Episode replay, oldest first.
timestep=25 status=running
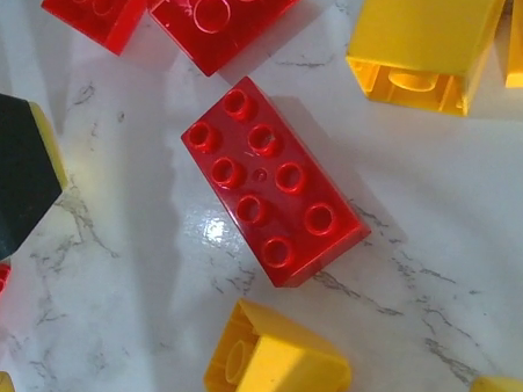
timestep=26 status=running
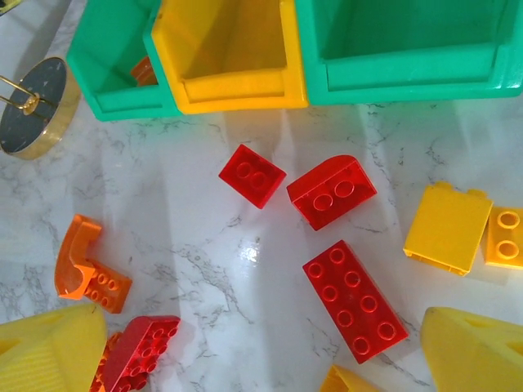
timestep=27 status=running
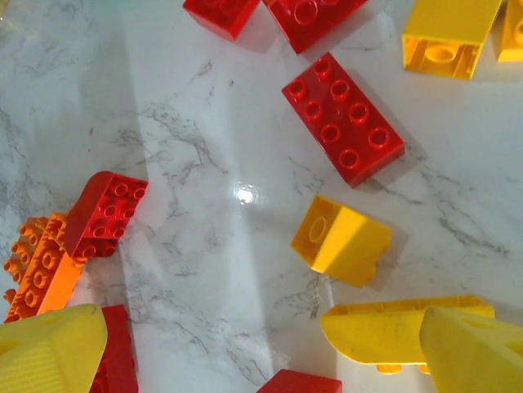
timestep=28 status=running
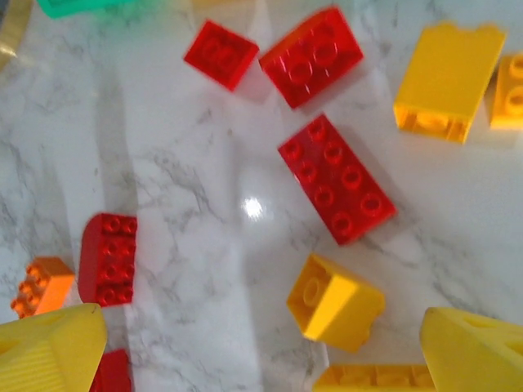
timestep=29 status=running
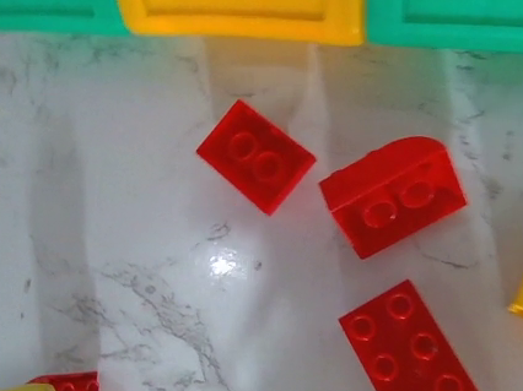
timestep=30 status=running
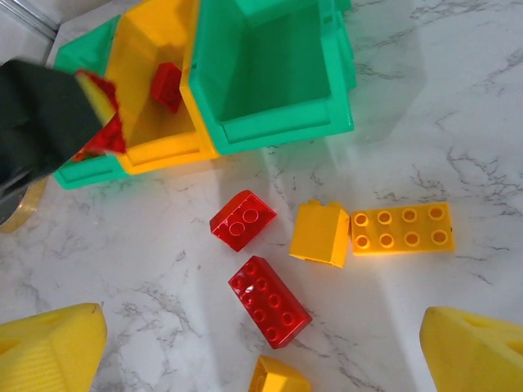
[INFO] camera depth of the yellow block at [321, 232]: 22.1cm.
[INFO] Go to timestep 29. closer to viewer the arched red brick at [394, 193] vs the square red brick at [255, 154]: The arched red brick.
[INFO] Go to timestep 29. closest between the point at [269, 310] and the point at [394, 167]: The point at [394, 167].
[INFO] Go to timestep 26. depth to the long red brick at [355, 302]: 18.3cm.
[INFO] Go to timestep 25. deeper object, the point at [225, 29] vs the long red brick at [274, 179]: The point at [225, 29].
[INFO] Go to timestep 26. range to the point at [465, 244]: 15.8cm.
